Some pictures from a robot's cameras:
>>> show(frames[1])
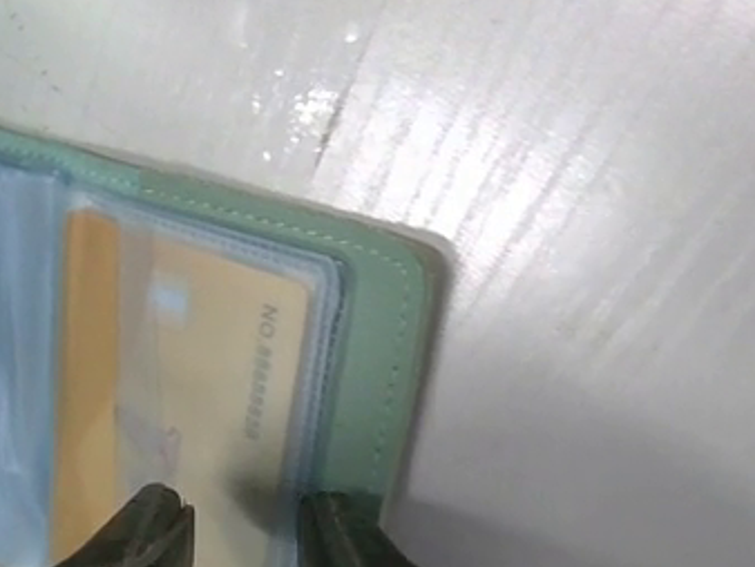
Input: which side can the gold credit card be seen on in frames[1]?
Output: left
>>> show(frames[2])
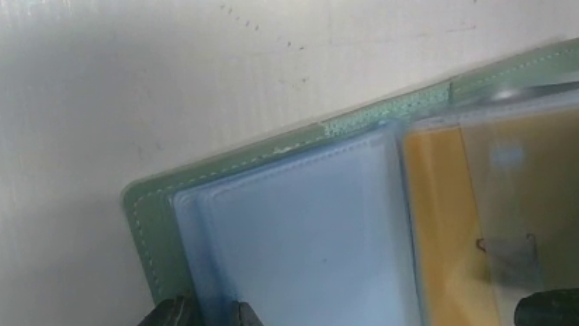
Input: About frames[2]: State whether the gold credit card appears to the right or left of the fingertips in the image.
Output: right
